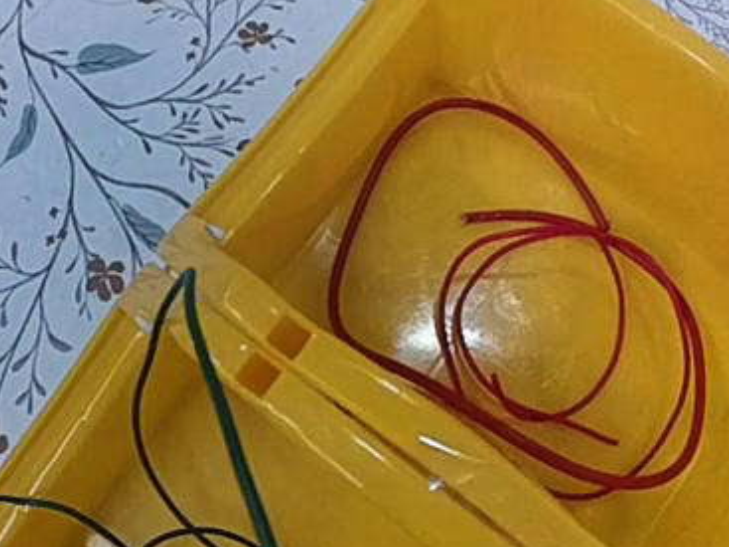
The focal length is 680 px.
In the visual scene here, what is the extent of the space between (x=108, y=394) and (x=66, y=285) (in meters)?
0.070

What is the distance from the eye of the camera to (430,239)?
0.213 m

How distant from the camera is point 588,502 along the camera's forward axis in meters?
0.191

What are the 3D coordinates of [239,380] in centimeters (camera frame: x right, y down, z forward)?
(-2.4, 2.1, 12.8)

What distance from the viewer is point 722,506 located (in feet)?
0.520

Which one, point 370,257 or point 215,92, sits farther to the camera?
point 215,92

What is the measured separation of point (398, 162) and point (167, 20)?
0.107 meters

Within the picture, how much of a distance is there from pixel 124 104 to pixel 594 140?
0.164m

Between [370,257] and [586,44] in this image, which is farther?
[370,257]

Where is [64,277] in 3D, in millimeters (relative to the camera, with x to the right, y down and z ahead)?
(-103, 1, 218)

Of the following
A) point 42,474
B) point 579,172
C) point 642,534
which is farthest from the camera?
point 579,172

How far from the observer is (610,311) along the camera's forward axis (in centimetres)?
20.5

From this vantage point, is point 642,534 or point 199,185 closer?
point 642,534

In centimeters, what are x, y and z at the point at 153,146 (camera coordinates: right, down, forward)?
(-7.3, -4.6, 22.8)

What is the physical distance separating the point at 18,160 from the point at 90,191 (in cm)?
3.6

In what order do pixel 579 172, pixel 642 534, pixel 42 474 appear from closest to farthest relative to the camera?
pixel 42 474
pixel 642 534
pixel 579 172

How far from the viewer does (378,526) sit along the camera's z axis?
191 millimetres

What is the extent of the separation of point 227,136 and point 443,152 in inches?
2.93

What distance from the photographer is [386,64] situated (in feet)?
0.617

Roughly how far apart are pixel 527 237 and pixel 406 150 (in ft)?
0.158

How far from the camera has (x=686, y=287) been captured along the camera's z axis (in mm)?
204

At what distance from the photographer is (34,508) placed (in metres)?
0.159

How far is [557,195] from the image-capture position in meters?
0.215
